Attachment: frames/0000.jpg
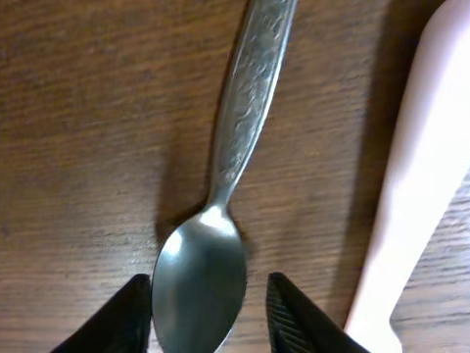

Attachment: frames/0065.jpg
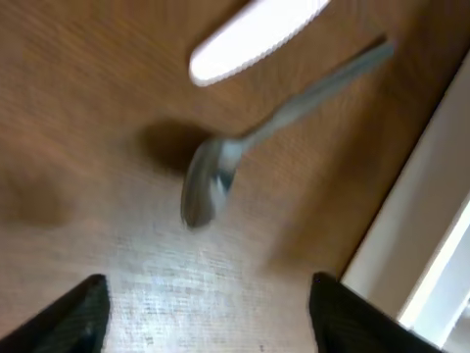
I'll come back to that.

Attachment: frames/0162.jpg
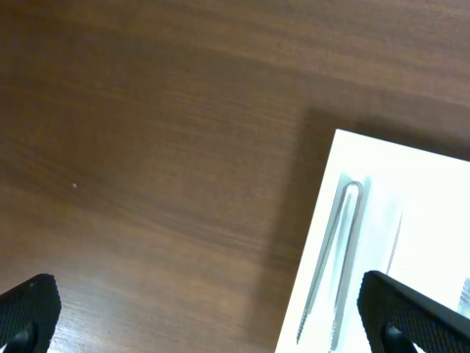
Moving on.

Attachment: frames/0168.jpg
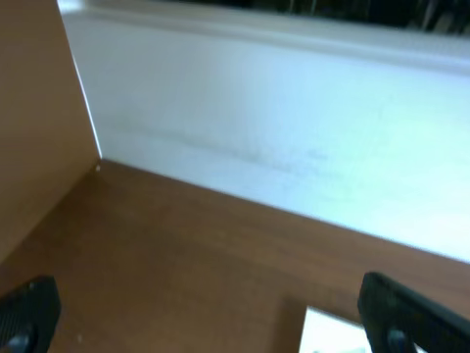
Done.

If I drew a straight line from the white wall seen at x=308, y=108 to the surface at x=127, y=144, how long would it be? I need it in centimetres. 44 cm
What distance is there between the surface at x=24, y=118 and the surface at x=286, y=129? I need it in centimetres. 49 cm
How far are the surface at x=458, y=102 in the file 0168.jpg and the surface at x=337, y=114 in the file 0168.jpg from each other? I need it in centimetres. 16 cm
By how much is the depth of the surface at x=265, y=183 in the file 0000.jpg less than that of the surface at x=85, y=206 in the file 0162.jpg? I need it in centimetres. 37 cm
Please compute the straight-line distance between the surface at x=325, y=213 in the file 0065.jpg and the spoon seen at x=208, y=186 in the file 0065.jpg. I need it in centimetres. 9 cm
